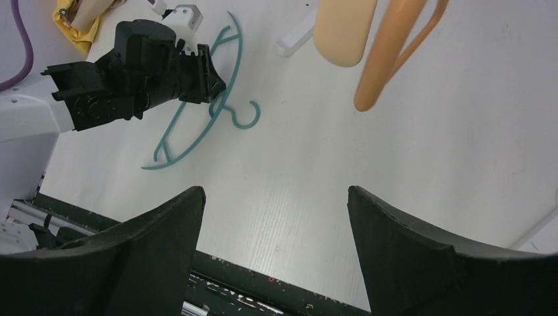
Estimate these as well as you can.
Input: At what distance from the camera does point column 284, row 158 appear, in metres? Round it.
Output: 0.51 metres
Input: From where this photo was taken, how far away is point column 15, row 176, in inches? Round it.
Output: 29 inches
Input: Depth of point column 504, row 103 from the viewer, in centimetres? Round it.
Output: 41 centimetres
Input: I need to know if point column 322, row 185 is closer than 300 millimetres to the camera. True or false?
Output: False
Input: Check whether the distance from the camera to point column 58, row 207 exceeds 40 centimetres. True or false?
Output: True
